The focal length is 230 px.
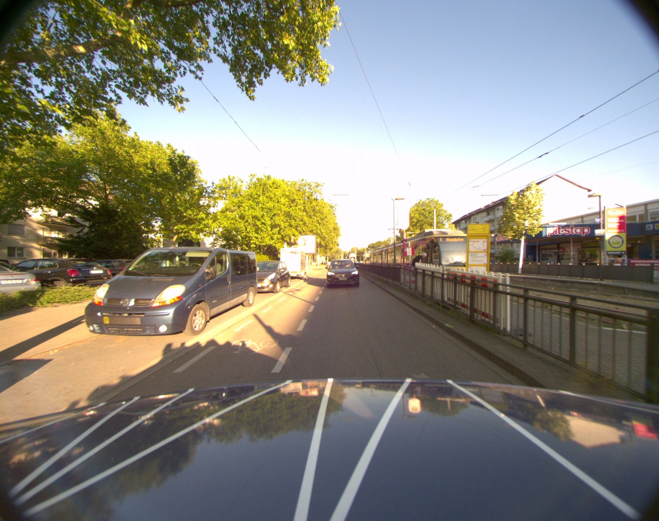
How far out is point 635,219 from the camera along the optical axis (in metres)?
30.3

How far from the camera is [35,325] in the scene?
5.69m

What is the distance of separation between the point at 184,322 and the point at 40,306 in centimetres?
600

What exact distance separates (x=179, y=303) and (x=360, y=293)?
8.50 meters

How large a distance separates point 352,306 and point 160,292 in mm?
5774

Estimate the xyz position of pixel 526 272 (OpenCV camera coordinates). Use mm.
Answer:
(14380, 684, 16991)

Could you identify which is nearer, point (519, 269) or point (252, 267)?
point (252, 267)

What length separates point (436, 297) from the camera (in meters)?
6.74

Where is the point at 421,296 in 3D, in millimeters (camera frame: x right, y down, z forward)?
(3064, 1122, 7779)

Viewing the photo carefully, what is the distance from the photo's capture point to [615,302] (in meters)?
8.42

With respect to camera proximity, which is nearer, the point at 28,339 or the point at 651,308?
the point at 28,339

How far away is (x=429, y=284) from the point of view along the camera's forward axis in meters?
7.31

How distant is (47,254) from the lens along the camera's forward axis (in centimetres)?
3103

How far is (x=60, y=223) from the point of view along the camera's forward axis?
3124cm

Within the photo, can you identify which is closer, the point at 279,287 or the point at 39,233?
the point at 279,287

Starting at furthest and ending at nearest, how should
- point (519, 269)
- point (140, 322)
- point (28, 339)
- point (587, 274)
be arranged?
point (519, 269), point (587, 274), point (28, 339), point (140, 322)

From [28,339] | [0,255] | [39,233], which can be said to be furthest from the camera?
[39,233]

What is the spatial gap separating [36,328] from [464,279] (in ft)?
32.9

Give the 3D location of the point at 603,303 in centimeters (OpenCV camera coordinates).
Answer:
(969, 143, 823)

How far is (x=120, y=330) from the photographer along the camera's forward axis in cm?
410

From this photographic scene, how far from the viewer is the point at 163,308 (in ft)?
13.9

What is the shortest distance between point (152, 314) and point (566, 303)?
493 inches

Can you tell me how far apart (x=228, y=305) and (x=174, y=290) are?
195 centimetres
